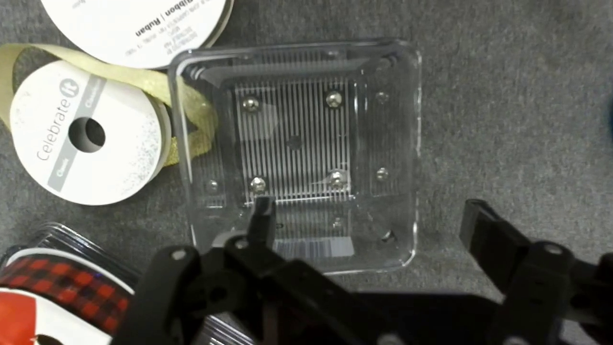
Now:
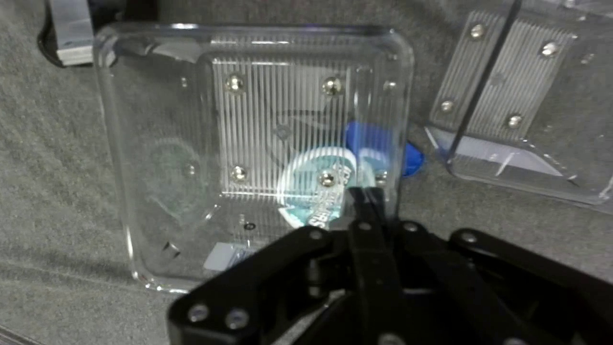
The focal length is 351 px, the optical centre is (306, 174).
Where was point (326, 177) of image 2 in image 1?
moved
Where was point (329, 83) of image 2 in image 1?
moved
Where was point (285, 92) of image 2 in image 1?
moved
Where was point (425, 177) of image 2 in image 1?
out of view
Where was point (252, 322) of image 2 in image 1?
on the gripper
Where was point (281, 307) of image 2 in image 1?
on the gripper
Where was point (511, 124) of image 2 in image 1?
out of view
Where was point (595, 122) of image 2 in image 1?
out of view
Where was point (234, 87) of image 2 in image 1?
moved
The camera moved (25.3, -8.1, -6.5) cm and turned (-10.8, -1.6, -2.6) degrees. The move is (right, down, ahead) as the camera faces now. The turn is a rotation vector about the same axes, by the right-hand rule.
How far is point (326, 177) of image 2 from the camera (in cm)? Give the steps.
Match in image 1: it moved, so can't triangulate
Estimated depth ~ 21.1 cm
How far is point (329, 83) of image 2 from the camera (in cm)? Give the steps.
Match in image 1: it moved, so can't triangulate
Estimated depth ~ 19.0 cm
